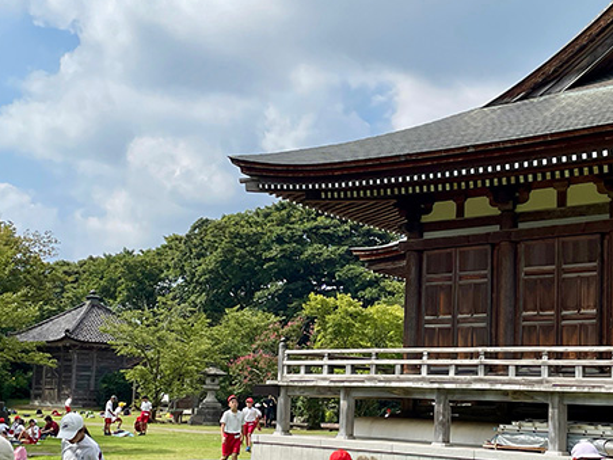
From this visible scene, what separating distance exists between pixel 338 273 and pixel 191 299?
1136 cm

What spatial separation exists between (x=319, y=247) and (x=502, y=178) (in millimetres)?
44371

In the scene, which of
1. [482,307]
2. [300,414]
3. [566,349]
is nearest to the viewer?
[566,349]

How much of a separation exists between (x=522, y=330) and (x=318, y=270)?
44.4 m

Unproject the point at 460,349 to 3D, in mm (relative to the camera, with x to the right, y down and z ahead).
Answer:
(3003, 2330, 16936)

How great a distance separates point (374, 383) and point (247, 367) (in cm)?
2310

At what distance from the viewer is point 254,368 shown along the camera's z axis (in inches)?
1588

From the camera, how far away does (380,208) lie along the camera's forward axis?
2185cm

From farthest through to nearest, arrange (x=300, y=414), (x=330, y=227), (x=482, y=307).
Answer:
1. (x=330, y=227)
2. (x=300, y=414)
3. (x=482, y=307)

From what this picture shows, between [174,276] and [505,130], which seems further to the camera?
[174,276]

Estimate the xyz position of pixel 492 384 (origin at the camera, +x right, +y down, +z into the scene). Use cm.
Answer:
(352, 292, 1639)

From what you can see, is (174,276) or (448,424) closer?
(448,424)

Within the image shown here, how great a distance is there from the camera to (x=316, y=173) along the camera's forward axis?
19084 millimetres

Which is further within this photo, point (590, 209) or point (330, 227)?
point (330, 227)

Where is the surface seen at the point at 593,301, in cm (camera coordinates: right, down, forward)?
(573, 144, 1738)

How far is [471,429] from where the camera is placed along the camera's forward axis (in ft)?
59.2

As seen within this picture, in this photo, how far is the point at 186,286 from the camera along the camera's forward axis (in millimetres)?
66190

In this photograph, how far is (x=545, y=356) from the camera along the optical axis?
15.8 m

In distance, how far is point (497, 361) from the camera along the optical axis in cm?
1629

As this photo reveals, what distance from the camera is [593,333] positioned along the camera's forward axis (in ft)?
56.5

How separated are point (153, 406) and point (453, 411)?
92.6 feet

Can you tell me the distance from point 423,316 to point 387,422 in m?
2.53

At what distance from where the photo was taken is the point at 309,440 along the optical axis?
1889 cm
